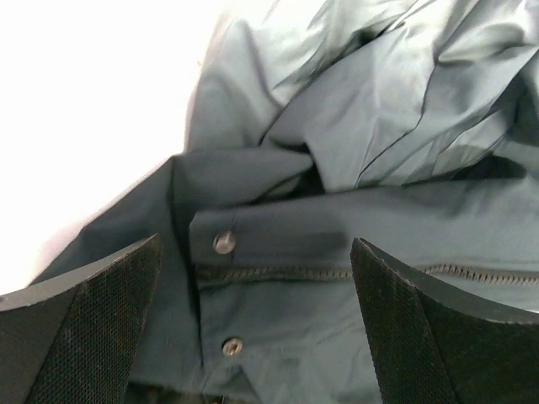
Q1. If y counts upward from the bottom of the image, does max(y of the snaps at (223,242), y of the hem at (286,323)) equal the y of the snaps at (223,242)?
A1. yes

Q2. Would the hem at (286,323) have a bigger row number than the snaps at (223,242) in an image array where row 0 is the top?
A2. yes

